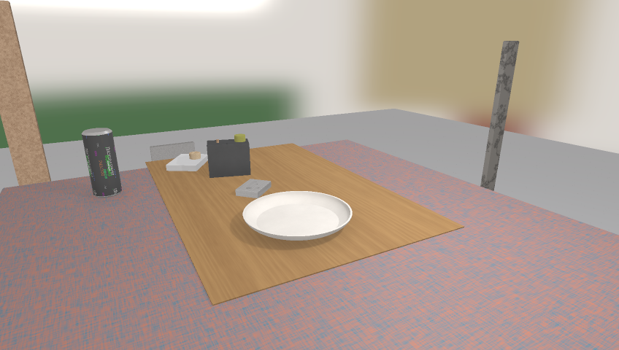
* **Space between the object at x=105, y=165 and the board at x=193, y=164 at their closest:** 13.6 cm
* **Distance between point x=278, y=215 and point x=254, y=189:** 11.9 cm
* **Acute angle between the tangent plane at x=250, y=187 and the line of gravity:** 88°
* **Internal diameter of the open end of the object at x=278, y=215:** 17.9 cm
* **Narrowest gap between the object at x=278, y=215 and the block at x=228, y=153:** 18.9 cm
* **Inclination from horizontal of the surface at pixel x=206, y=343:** 0°
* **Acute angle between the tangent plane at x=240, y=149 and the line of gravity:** 0°
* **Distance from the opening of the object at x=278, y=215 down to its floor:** 1.7 cm
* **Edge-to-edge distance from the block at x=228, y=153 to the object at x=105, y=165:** 18.2 cm
